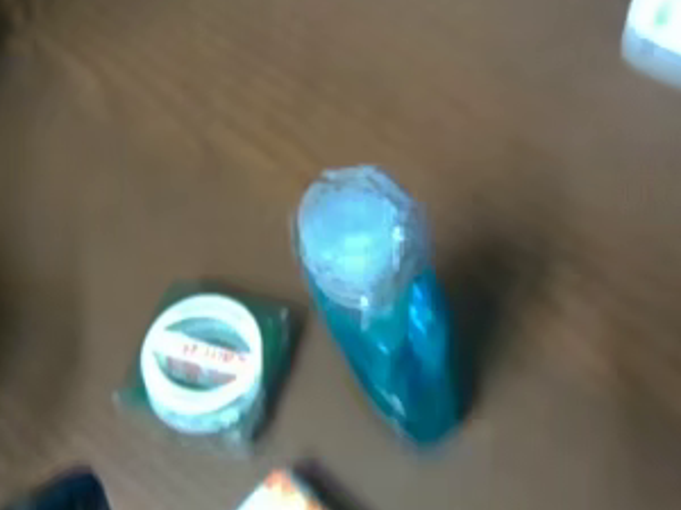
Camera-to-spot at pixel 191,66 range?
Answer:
0.465 m from the camera.
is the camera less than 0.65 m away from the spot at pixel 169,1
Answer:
yes
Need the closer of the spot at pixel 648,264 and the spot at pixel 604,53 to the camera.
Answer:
Going with the spot at pixel 648,264.
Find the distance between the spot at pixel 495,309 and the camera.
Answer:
Maybe 0.375 m.
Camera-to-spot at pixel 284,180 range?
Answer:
It's roughly 0.424 m from the lens.
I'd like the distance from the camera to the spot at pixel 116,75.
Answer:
Roughly 0.470 m from the viewpoint.
